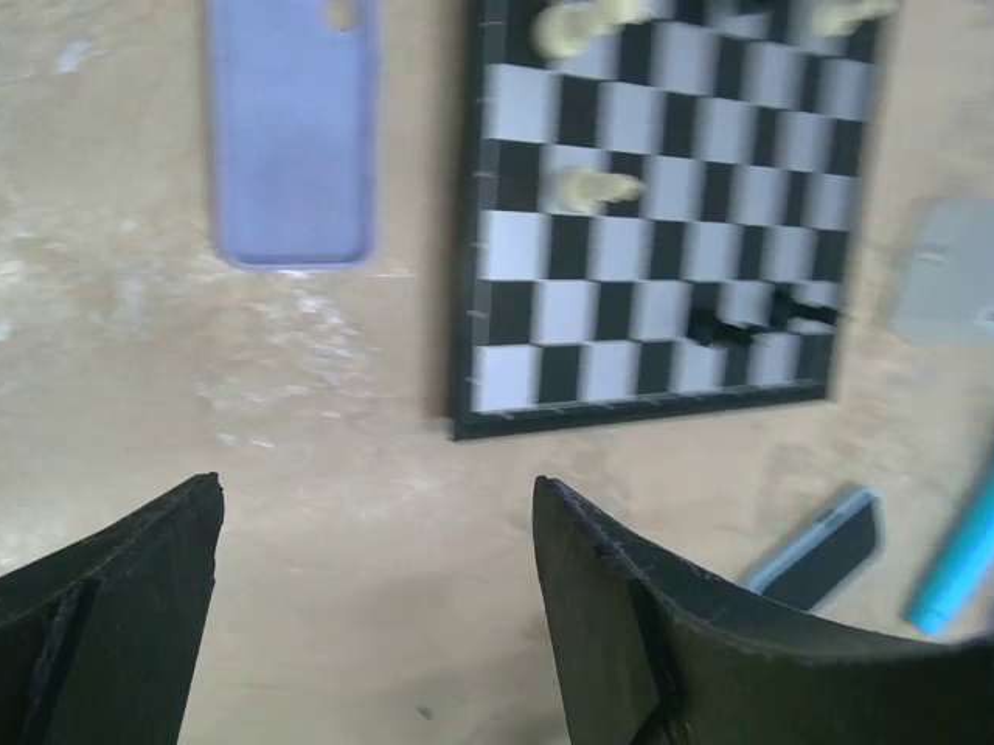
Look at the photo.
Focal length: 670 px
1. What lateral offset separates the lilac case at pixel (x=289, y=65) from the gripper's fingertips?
4.8 cm left.
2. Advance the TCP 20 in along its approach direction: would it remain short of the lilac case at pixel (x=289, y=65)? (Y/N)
N.
